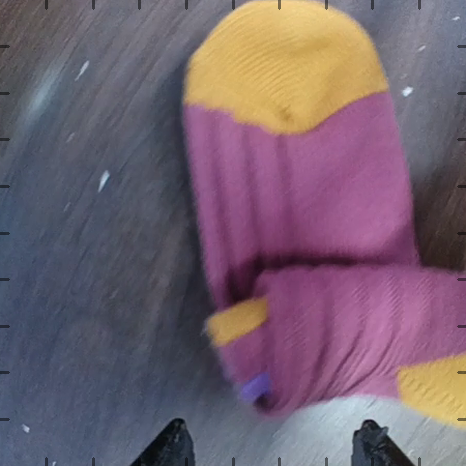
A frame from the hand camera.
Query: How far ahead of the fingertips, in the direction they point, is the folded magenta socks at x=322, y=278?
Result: 0.019 m
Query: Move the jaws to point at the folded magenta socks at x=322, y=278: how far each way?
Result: 0.013 m to the right and 0.044 m up
